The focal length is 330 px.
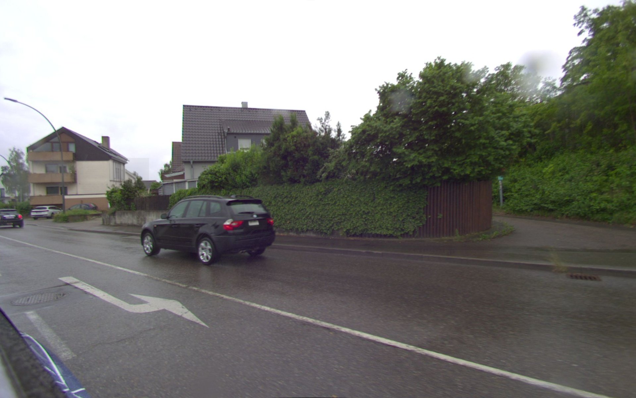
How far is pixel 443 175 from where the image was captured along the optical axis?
33.5ft

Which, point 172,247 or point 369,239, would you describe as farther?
point 369,239

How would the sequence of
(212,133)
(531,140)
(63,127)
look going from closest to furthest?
(531,140)
(212,133)
(63,127)

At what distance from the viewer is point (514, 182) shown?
1624cm

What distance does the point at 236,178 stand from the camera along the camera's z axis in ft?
45.8

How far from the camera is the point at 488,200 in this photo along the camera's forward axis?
1083 centimetres

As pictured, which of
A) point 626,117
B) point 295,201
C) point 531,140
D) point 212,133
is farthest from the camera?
point 212,133

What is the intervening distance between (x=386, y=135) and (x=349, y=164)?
1.84 meters

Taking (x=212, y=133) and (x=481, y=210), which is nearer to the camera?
(x=481, y=210)

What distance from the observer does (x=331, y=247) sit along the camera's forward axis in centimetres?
1128

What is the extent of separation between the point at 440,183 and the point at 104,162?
46.8m

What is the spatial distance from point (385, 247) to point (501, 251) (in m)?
3.49

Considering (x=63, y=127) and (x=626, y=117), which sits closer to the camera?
(x=626, y=117)

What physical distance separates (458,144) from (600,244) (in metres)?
4.22

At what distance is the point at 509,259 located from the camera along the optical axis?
6.98m

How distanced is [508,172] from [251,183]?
9.44 meters

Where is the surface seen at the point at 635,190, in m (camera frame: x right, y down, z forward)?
(11.22, -0.25, 11.52)

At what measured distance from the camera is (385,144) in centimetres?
1075

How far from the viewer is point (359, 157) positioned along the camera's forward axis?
1107cm

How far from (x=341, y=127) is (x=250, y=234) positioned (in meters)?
6.41

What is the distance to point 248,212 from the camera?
291 inches

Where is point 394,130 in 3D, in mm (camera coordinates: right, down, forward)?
(2323, -1868, 9445)

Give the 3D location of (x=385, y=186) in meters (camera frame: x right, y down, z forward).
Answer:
(2.29, -0.34, 10.51)
